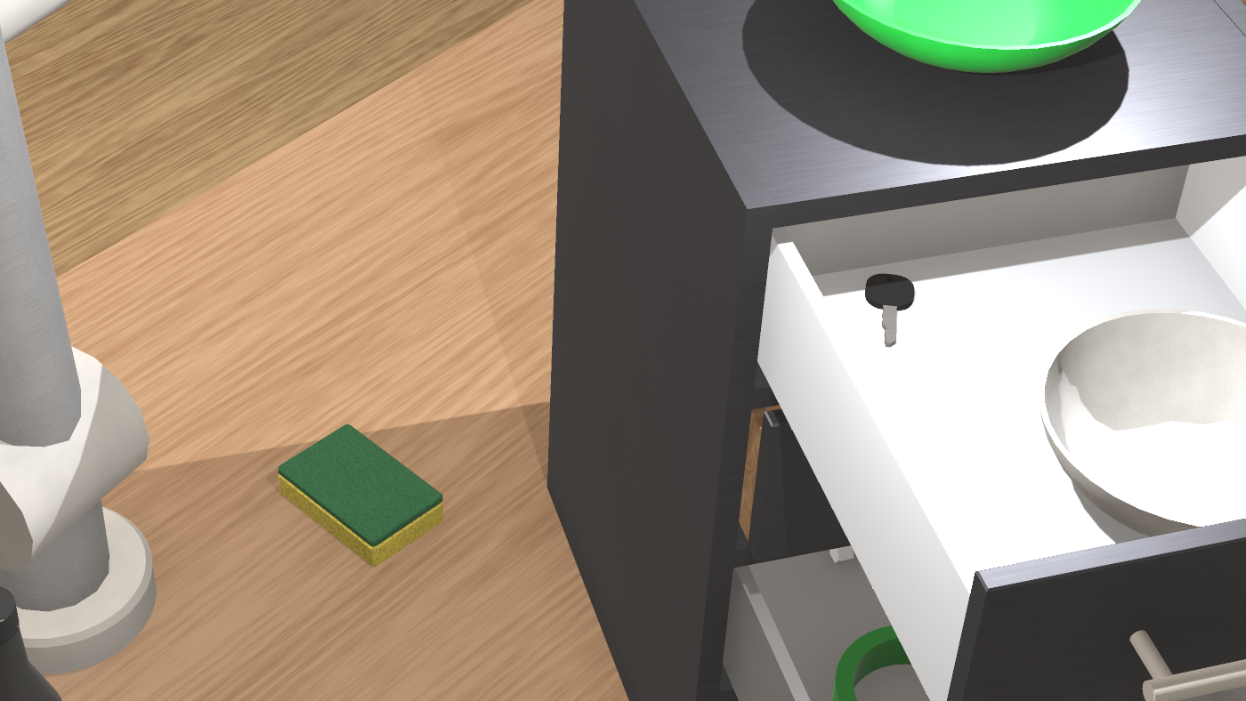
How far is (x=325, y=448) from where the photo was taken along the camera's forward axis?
1.61m

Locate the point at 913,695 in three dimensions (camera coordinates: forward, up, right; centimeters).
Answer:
(132.2, -20.1, 17.0)

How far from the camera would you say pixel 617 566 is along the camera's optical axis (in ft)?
4.78

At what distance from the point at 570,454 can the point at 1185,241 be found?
1.511ft

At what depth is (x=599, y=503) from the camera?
1477 mm

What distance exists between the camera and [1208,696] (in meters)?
1.33

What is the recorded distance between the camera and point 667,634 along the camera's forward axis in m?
1.36

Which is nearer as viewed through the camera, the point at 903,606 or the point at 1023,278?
the point at 903,606

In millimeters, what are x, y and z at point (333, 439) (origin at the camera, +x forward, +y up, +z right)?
(1618, -63, -207)

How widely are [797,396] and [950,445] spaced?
8.1cm

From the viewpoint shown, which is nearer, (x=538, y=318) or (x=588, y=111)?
(x=588, y=111)

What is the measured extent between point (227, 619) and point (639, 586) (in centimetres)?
30.1

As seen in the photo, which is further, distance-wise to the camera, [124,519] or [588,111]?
[124,519]

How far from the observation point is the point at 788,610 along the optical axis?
136.7 centimetres

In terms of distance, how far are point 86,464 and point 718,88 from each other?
0.50 meters

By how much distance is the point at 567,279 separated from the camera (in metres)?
1.46

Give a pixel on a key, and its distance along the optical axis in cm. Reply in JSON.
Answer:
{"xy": [889, 300], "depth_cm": 121.0}

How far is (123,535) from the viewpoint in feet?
5.01
